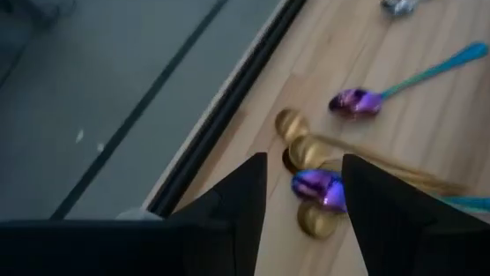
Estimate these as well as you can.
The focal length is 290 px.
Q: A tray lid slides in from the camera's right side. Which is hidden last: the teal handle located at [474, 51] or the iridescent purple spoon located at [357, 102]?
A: the iridescent purple spoon
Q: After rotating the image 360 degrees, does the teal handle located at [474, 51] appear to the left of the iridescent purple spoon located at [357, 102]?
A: no
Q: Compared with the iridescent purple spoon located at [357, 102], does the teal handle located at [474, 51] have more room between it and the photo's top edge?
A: no
